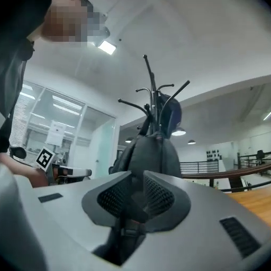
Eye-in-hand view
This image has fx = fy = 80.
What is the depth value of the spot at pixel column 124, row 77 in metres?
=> around 1.97 meters
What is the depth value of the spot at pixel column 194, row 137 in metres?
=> around 4.71 meters
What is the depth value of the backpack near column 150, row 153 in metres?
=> around 0.18 meters
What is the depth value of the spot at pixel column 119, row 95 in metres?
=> around 2.40 meters
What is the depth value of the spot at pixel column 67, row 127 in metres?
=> around 1.41 meters
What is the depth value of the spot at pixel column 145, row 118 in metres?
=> around 1.88 meters
